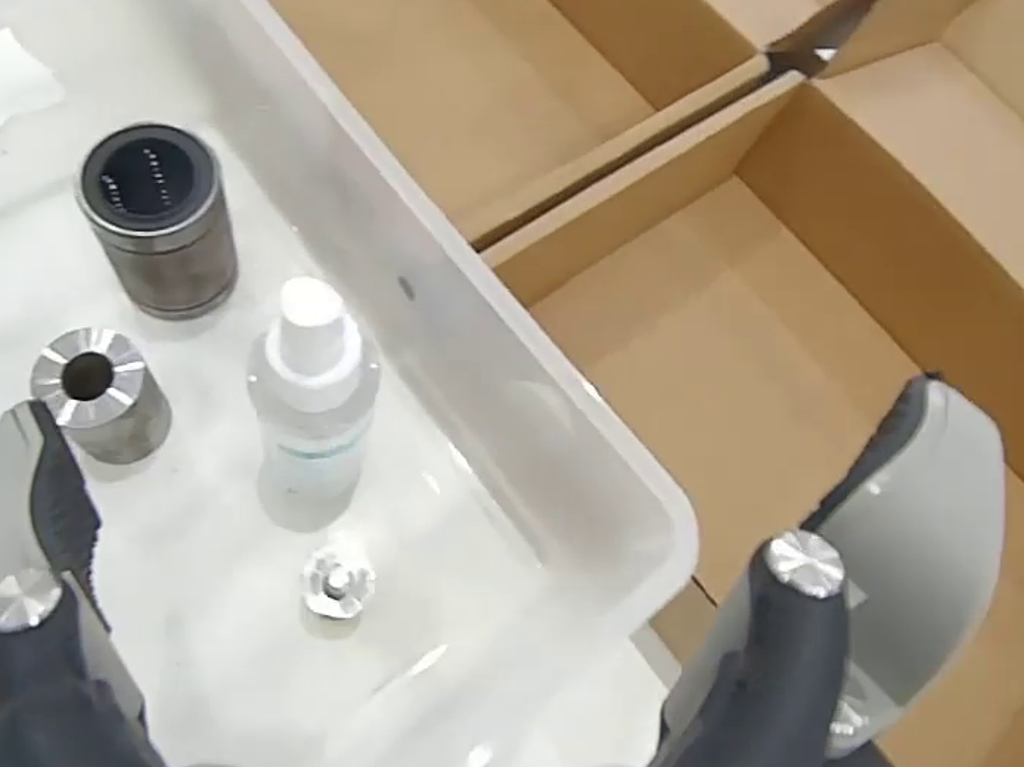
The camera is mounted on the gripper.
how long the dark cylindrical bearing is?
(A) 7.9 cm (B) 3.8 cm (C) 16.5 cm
(A)

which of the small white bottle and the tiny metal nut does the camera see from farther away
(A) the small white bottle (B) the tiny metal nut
(B)

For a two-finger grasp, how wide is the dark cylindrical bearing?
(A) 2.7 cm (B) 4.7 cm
(B)

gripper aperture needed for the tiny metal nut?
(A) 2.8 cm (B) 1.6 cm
(A)

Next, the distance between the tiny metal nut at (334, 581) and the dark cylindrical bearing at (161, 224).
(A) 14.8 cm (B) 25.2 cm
(A)

